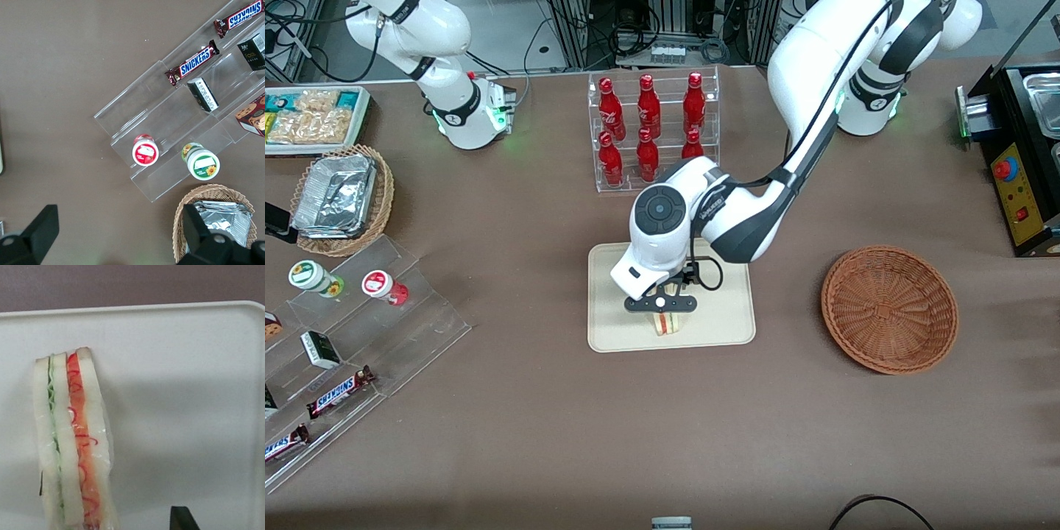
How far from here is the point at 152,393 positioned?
302 mm

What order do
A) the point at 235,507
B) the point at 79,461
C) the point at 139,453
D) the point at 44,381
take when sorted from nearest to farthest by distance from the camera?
the point at 79,461, the point at 44,381, the point at 139,453, the point at 235,507

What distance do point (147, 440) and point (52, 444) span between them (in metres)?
0.101

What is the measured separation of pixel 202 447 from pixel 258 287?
0.144 meters

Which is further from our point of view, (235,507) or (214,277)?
(235,507)

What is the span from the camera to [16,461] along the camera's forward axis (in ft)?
0.970

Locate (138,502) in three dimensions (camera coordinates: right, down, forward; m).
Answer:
(0.005, 0.097, 0.320)

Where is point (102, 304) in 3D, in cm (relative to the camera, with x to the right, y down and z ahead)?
(-2.5, -7.7, 28.3)

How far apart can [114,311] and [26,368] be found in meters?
0.087

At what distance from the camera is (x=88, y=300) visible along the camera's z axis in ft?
0.922

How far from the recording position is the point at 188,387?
305mm

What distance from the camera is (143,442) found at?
0.309 meters

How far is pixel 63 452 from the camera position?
232mm

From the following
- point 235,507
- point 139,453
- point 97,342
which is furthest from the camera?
point 235,507

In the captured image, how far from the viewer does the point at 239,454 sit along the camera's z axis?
0.325 m

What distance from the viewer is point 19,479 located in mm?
299

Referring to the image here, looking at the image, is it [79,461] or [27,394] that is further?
[27,394]

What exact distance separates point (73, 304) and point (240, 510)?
9.63 inches

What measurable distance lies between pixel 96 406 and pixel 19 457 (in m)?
0.098

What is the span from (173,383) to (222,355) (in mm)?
48

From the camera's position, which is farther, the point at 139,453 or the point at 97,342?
the point at 139,453

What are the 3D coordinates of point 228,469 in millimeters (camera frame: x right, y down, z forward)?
(87, 66, 326)

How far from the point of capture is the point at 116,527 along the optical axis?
0.736 ft
